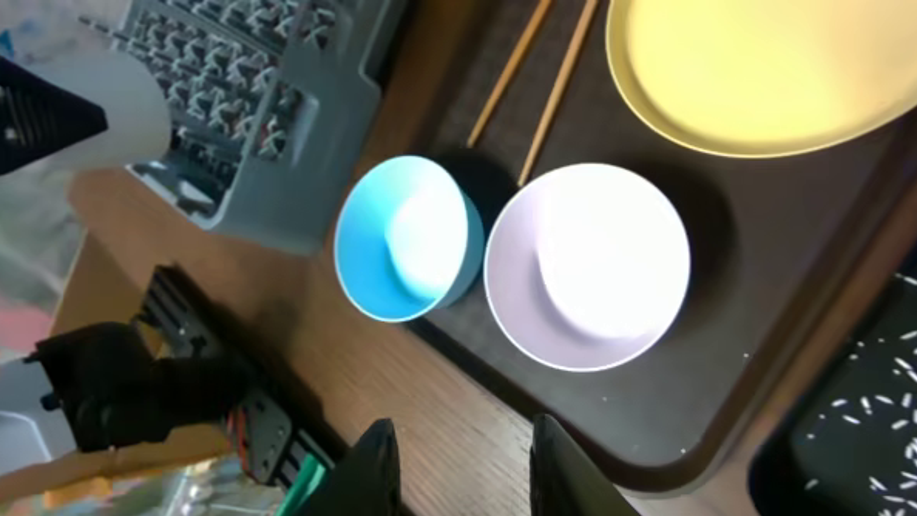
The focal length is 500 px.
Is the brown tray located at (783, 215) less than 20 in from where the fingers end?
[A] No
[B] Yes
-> [B]
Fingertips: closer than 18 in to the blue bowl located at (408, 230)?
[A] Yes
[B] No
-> [A]
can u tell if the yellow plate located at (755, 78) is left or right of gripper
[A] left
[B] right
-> [B]
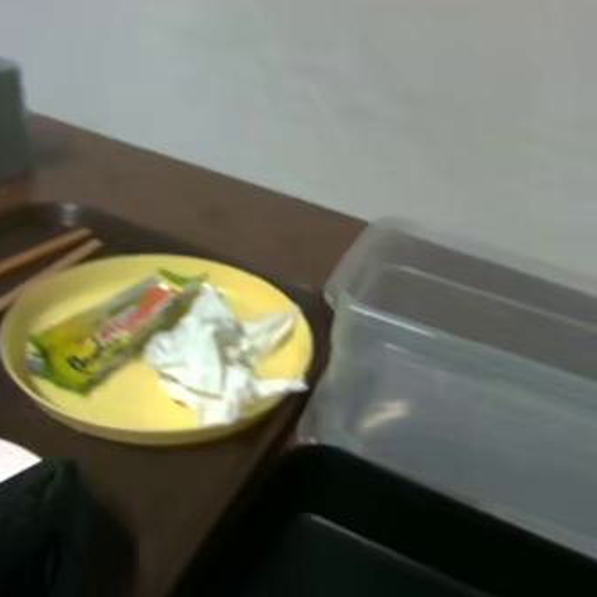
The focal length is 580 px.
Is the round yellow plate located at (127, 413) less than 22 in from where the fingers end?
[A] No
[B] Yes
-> [B]
